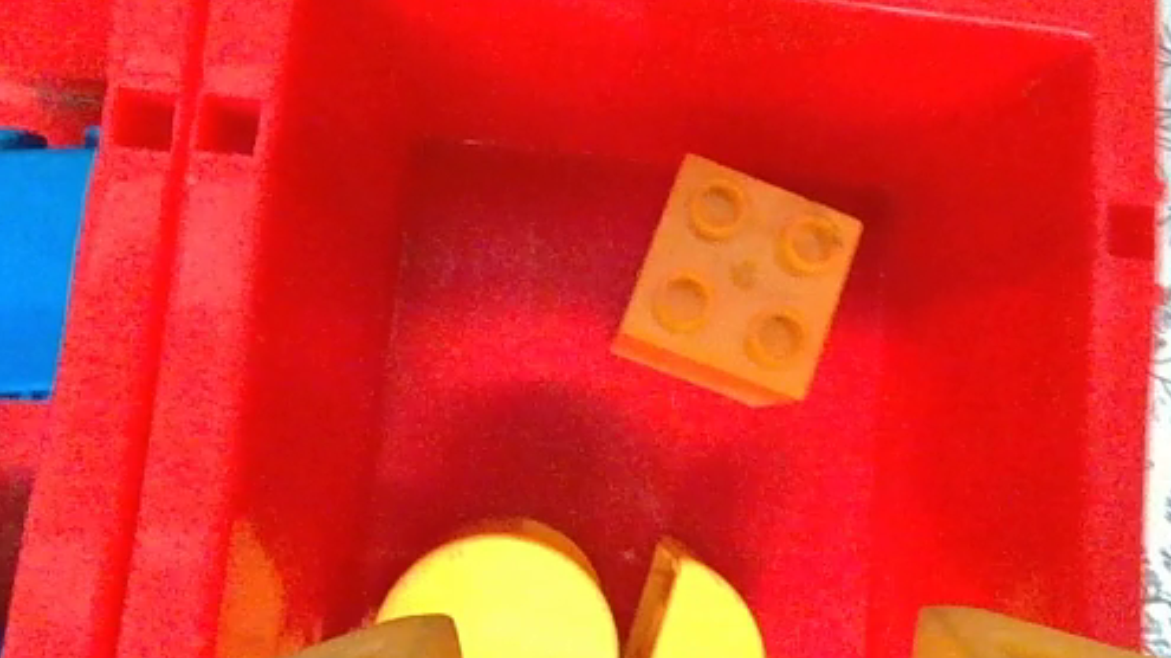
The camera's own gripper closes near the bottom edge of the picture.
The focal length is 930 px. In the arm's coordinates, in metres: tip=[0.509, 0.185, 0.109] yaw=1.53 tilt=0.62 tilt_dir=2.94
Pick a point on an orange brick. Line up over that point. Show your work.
Orange brick: pixel (748, 263)
Spot straight below the gripper: (643, 580)
Gap right in the image ≈ 0.016 m
Gap up in the image ≈ 0.051 m
Image right, in the arm's axes = (cos(yaw), sin(yaw)) = (cos(1.53), sin(1.53)) = (0.041, 0.999)
Image up, in the arm's axes = (-sin(yaw), cos(yaw)) = (-0.999, 0.041)
Move = gap right · image right + gap up · image up = 0.016 · (0.041, 0.999) + 0.051 · (-0.999, 0.041) = (-0.050, 0.018) m
Goal = tip + move = (0.509, 0.185) + (-0.050, 0.018) = (0.459, 0.203) m
Length of the move = √((-0.050)² + 0.018²) = 0.053 m
Lined up before moving (within 0.02 m)? 0.053 ≥ 0.02, so no
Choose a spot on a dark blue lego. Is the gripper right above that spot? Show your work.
Dark blue lego: pixel (5, 200)
Spot straight below the gripper: (643, 580)
Gap right in the image ≈ -0.101 m
Gap up in the image ≈ 0.061 m
Image right, in the arm's axes = (cos(yaw), sin(yaw)) = (cos(1.53), sin(1.53)) = (0.041, 0.999)
Image up, in the arm's axes = (-sin(yaw), cos(yaw)) = (-0.999, 0.041)
Move = gap right · image right + gap up · image up = -0.101 · (0.041, 0.999) + 0.061 · (-0.999, 0.041) = (-0.065, -0.098) m
Goal = tip + move = (0.509, 0.185) + (-0.065, -0.098) = (0.444, 0.087) m
Length of the move = √((-0.065)² + (-0.098)²) = 0.118 m
Lined up (within 0.02 m)? 0.118 ≥ 0.02, so no
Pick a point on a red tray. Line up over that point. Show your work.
Red tray: pixel (464, 79)
Spot straight below the gripper: (643, 580)
Gap right in the image ≈ -0.030 m
Gap up in the image ≈ 0.081 m
Image right, in the arm's axes = (cos(yaw), sin(yaw)) = (cos(1.53), sin(1.53)) = (0.041, 0.999)
Image up, in the arm's axes = (-sin(yaw), cos(yaw)) = (-0.999, 0.041)
Move = gap right · image right + gap up · image up = -0.030 · (0.041, 0.999) + 0.081 · (-0.999, 0.041) = (-0.082, -0.027) m
Goal = tip + move = (0.509, 0.185) + (-0.082, -0.027) = (0.427, 0.158) m
Length of the move = √((-0.082)² + (-0.027)²) = 0.086 m
Lined up before moving (within 0.02 m)? 0.086 ≥ 0.02, so no
